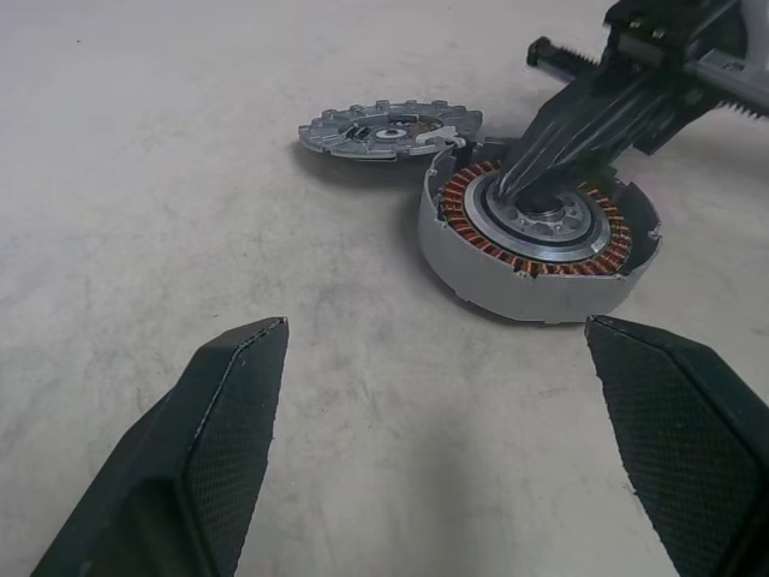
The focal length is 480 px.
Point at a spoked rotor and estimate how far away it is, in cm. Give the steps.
Location: (371, 126)
Edges: (298, 131), (478, 131)
Size in pixels = 478 − 298 = 180 px
Actual size ≈ 7.7 cm
Depth = focal length × actual size / size in pixels = 480 × 7.7 / 180 = 20.5 cm
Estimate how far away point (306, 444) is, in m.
0.127
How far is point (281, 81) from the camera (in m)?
0.259
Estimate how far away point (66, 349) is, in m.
0.140
